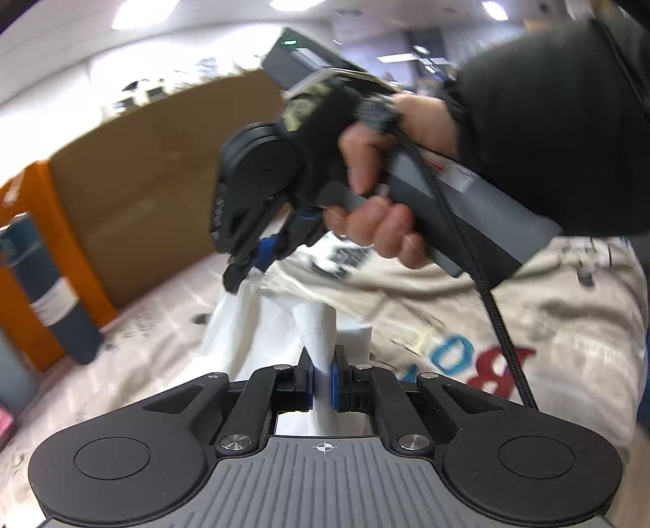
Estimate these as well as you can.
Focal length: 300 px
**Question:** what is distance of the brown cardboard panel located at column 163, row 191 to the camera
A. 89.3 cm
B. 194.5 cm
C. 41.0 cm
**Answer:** C.

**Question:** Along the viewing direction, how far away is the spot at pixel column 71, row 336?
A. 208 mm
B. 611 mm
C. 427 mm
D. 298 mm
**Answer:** D.

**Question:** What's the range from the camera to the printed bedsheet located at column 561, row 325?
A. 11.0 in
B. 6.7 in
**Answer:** B.

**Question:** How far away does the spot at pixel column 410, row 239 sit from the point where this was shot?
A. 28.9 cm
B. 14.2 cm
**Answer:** B.

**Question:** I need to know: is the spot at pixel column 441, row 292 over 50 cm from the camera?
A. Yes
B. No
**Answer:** B.

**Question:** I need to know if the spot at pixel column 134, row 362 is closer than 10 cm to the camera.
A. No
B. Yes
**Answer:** A.

